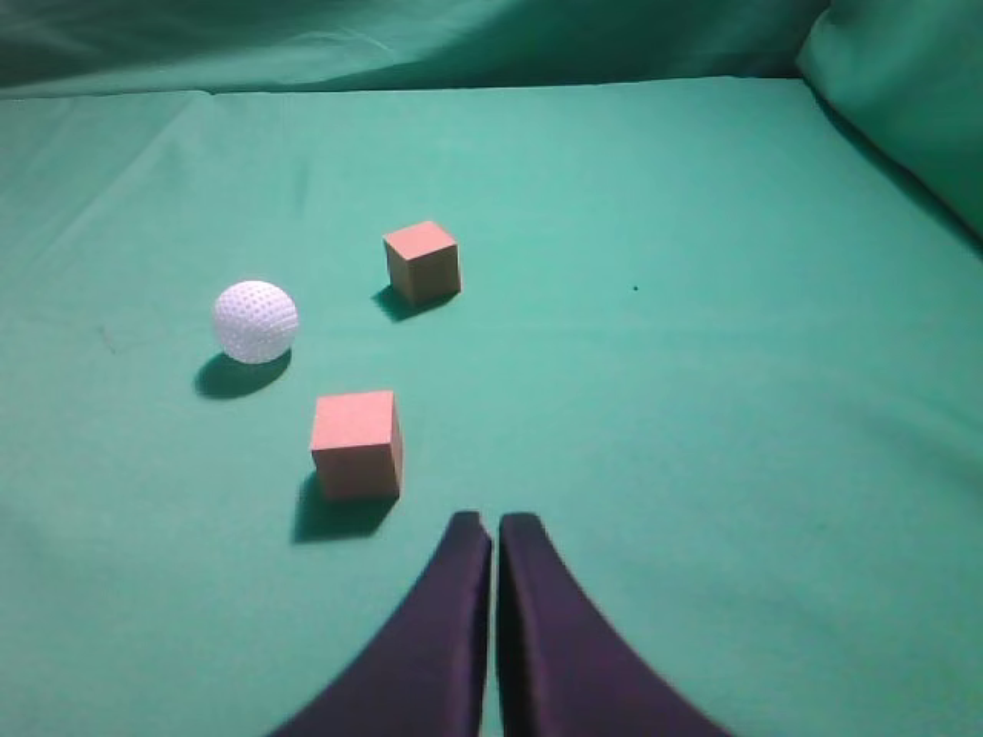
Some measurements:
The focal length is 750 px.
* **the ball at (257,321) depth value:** 34.8 centimetres
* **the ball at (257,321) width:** 3.8 centimetres
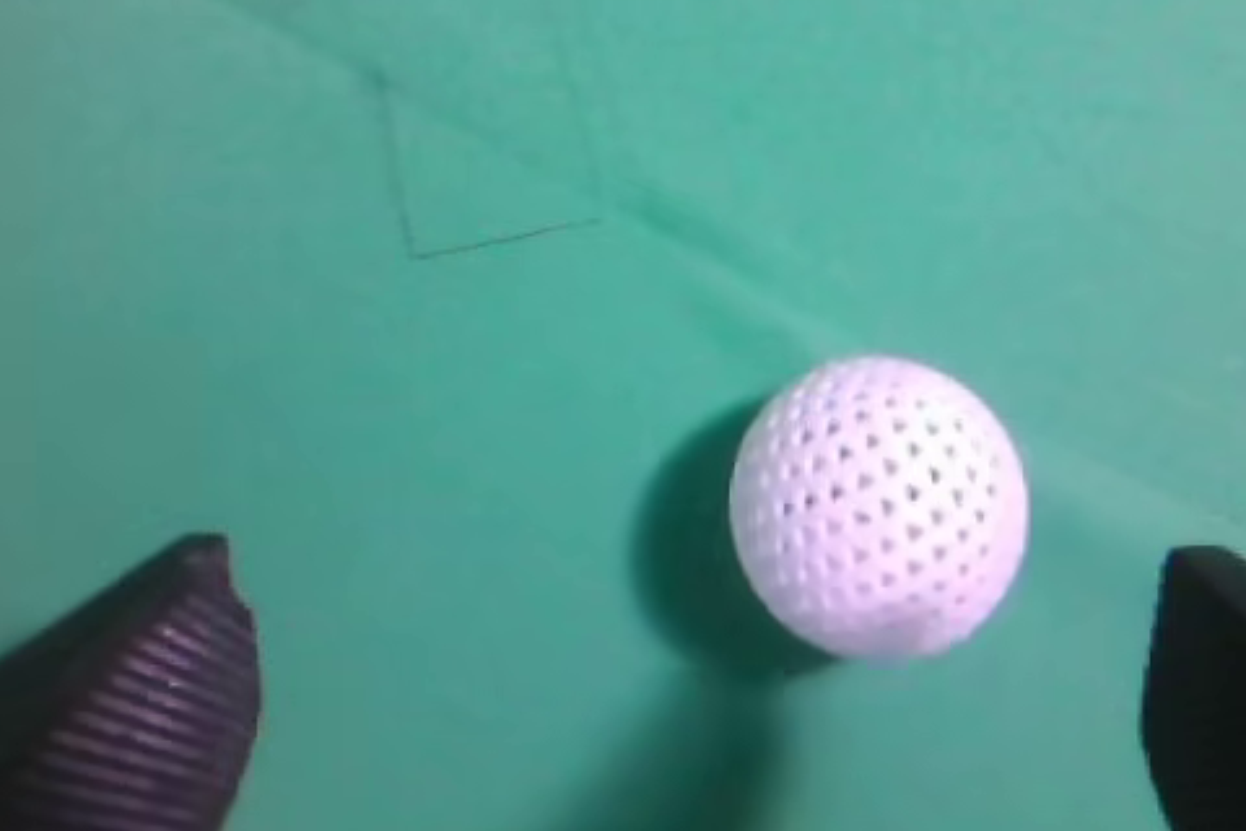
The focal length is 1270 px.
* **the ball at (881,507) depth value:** 16.6 centimetres
